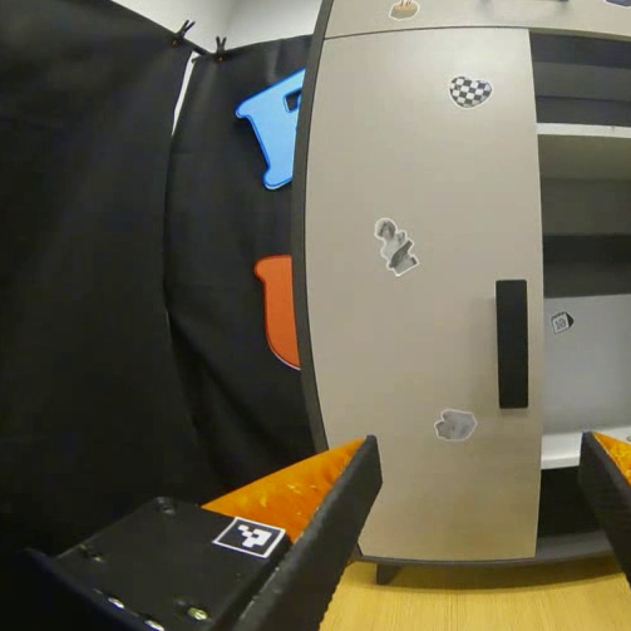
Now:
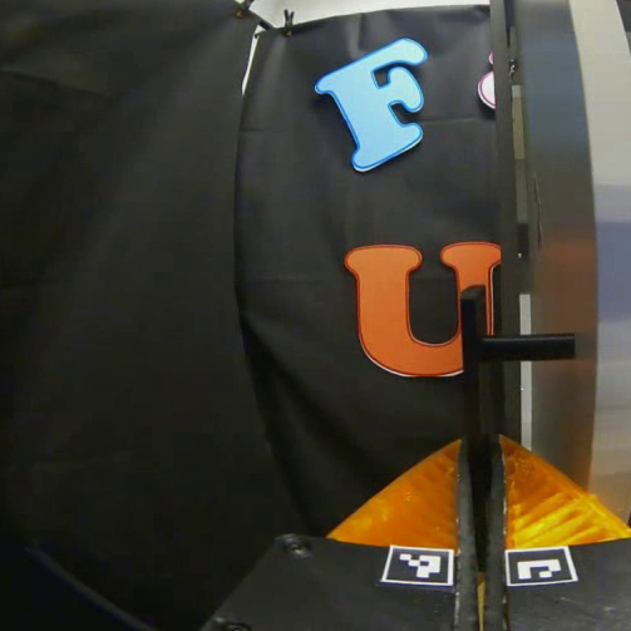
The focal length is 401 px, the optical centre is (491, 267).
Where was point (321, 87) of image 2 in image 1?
[241, 111]
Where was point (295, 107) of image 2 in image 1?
[220, 129]
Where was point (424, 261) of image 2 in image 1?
hidden
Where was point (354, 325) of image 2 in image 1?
[262, 325]
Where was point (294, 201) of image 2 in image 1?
[215, 215]
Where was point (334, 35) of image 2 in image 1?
[256, 61]
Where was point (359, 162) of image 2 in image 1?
[269, 181]
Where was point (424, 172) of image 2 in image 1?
hidden
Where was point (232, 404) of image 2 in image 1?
[162, 392]
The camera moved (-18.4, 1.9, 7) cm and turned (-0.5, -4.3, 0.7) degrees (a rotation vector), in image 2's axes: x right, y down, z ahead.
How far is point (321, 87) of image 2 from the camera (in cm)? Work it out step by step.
In image 1: (241, 111)
Lens distortion: too large to triangulate
Depth ≈ 77.2 cm
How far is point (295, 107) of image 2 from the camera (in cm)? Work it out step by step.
In image 1: (220, 129)
Lens distortion: too large to triangulate
Depth ≈ 76.7 cm
